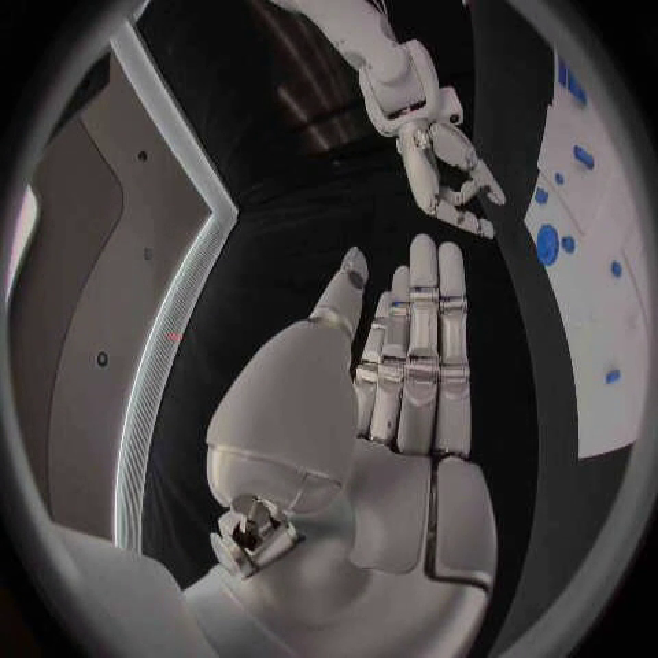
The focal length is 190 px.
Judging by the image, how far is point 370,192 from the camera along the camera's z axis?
3.455ft

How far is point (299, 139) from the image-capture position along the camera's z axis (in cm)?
108.5

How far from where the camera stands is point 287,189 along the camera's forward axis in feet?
4.530

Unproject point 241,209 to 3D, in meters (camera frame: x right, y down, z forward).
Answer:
(-0.894, -0.947, 1.573)

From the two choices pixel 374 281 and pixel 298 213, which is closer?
pixel 374 281

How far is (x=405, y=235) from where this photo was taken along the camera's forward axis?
33.47 inches

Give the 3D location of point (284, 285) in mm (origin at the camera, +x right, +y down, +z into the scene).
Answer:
(-260, -187, 973)

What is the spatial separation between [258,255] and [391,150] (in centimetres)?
107.6

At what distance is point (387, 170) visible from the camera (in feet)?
3.605

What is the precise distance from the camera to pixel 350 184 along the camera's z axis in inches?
45.39

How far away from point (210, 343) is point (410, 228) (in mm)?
1241

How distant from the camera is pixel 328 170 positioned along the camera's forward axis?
1.232 metres

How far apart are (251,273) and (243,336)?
36.4 centimetres

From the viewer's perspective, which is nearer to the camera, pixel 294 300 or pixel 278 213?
pixel 294 300

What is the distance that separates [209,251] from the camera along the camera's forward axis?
1301 mm

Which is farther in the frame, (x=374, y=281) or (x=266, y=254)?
(x=266, y=254)

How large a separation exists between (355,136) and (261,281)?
1.006 meters

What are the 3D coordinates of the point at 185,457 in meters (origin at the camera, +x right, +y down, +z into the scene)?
(-0.800, 0.554, 0.741)

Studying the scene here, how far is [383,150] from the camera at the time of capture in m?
1.039

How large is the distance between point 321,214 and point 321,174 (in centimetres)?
40.5

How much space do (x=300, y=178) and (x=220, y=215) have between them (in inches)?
31.12
